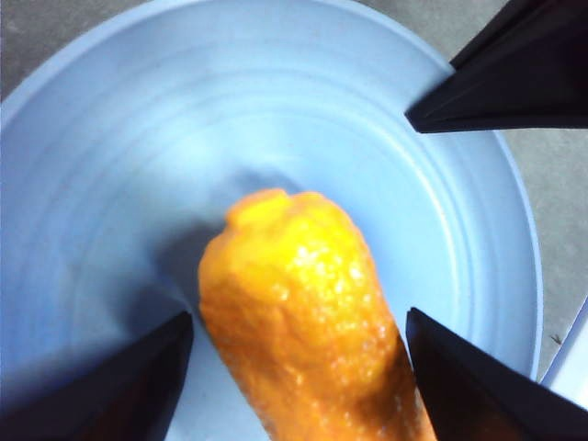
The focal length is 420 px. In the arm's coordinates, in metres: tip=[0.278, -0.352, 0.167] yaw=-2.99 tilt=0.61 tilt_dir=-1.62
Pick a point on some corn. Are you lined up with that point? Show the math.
Corn: at (303, 312)
Spot straight below the gripper: (304, 321)
Offset right in the picture ≈ -0.003 m
Offset up in the picture ≈ 0.001 m
Picture right, in the arm's axes = (cos(yaw), sin(yaw)) = (cos(-2.99), sin(-2.99)) = (-0.989, -0.151)
Picture up, in the arm's axes = (-sin(yaw), cos(yaw)) = (0.151, -0.989)
Move = offset right · picture right + offset up · picture up = -0.003 · (-0.989, -0.151) + 0.001 · (0.151, -0.989) = (0.003, -0.001) m
Target = tip + move = (0.278, -0.352) + (0.003, -0.001) = (0.281, -0.353) m
Length of the move = √(0.003² + (-0.001)²) = 0.003 m
Lined up (within 0.02 m)? 0.003 < 0.02, so yes
